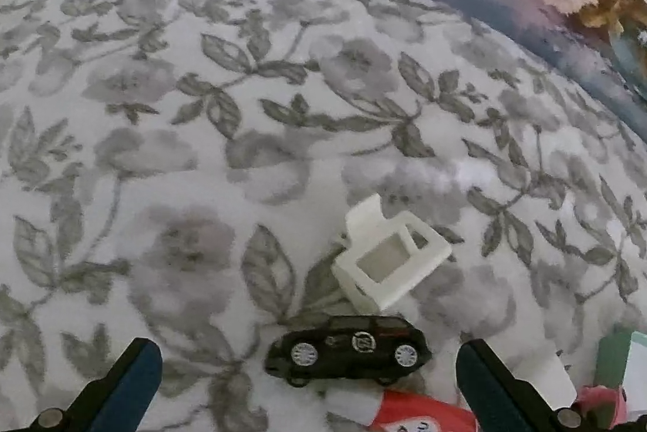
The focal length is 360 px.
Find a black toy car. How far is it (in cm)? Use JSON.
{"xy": [384, 349], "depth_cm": 14.4}
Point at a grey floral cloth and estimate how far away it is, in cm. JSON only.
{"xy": [147, 144], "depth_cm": 20.1}
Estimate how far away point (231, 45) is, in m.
0.240
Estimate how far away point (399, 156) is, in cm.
21.5
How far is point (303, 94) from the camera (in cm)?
22.7
